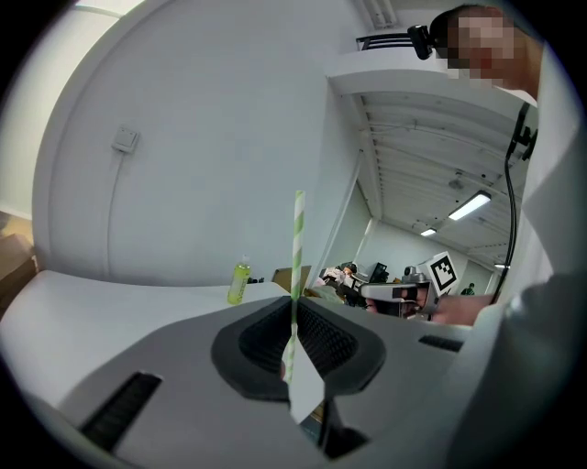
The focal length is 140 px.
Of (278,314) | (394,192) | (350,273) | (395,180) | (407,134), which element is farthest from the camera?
(350,273)

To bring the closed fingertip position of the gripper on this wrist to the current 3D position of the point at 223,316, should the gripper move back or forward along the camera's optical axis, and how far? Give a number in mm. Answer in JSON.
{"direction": "back", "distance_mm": 42}

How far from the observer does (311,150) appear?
932mm

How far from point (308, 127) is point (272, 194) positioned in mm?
552

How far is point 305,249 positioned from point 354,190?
1.768m

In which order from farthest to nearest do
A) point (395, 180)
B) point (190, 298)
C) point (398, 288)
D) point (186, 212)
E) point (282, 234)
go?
point (395, 180) > point (282, 234) > point (186, 212) > point (190, 298) > point (398, 288)

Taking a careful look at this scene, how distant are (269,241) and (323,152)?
2.794 feet

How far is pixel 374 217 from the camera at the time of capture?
4.728m

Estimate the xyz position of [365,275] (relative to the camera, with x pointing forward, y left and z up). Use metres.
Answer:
(4.749, -2.716, -1.603)

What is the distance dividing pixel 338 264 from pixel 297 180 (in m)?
2.785

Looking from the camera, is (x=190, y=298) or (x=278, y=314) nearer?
(x=278, y=314)

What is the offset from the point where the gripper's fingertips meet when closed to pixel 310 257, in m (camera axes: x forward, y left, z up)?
(1.401, -0.182, -0.225)

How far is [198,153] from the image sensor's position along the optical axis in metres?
0.439

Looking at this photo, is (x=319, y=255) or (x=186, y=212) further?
(x=319, y=255)

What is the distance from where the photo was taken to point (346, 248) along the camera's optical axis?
3.291 m

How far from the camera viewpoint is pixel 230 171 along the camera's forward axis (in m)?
0.573

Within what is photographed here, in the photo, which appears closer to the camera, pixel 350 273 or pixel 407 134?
pixel 407 134

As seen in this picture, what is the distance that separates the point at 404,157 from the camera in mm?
1567

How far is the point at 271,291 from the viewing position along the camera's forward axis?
71.5 centimetres

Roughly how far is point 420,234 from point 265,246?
592.2cm

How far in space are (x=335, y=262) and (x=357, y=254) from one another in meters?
2.625

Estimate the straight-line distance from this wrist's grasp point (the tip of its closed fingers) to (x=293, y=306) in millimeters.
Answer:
13

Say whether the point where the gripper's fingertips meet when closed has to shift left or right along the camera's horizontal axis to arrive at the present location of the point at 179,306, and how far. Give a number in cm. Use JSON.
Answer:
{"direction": "left", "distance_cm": 40.7}

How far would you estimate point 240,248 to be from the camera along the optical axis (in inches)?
30.23

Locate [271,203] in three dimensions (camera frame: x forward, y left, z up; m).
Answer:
(0.835, 0.132, 0.180)

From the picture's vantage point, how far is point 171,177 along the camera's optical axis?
398mm

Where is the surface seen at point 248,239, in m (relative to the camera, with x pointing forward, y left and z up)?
(0.788, 0.265, -0.039)
